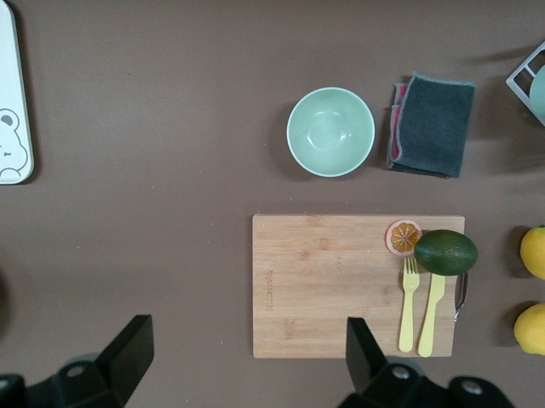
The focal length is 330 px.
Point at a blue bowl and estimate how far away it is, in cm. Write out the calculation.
Position in the image: (329, 123)
Endpoints: (330, 87), (330, 176)
Size in pixels = 176 − 87 = 89 px
Actual size ≈ 12.1 cm
Depth = focal length × actual size / size in pixels = 330 × 12.1 / 89 = 44.9 cm
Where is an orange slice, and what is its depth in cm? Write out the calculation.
Position in the image: (404, 233)
Endpoints: (395, 253), (410, 220)
Size in pixels = √((410 − 395)² + (253 − 220)²) = 36 px
Actual size ≈ 5.6 cm
Depth = focal length × actual size / size in pixels = 330 × 5.6 / 36 = 51.3 cm
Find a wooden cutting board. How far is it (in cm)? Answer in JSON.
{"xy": [326, 269], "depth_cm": 51.6}
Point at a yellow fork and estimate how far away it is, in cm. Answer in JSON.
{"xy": [411, 276], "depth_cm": 51.0}
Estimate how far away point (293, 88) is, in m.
0.489
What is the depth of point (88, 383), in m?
0.100
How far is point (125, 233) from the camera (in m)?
0.518
